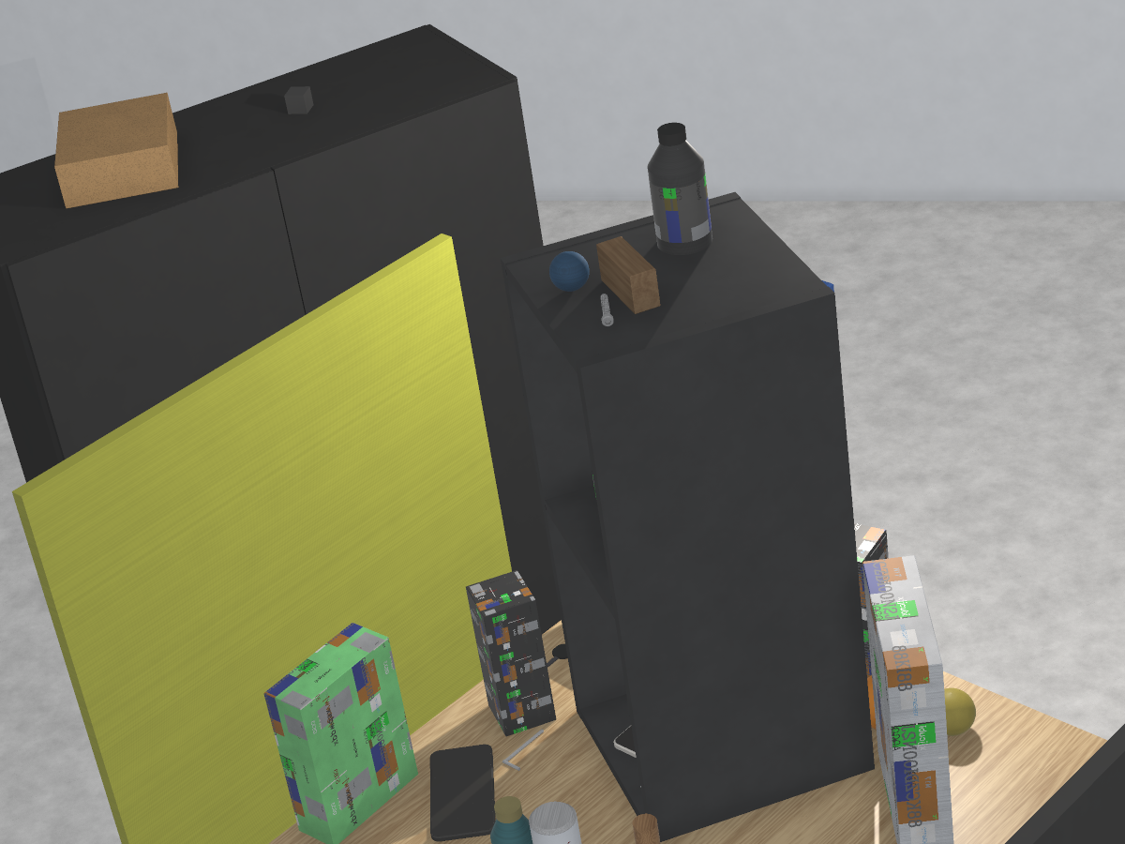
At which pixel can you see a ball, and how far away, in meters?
[569,271], 2.510 meters

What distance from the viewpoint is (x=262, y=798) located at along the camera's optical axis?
3275 millimetres

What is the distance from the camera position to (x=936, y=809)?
2611 mm

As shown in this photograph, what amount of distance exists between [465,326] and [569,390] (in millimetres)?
615

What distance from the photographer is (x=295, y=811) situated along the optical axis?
2.83 metres

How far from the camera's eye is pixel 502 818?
2620mm

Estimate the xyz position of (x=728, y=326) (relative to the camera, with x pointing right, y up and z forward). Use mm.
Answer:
(171, 98, 2436)

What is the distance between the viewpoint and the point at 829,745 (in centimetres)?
276.0

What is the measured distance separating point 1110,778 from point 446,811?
95.6cm

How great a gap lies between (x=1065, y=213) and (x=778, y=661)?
3234 mm

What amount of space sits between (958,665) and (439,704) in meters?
1.21

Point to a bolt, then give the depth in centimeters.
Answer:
(606, 311), 247.1 centimeters

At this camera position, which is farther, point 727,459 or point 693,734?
point 693,734

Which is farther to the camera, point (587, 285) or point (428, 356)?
point (428, 356)

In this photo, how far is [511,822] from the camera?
8.609 ft

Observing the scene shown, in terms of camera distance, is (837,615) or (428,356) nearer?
(837,615)

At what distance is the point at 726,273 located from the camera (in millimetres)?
2526

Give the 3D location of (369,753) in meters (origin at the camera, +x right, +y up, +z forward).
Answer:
(-0.229, -0.394, 2.820)

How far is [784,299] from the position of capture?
2.46m
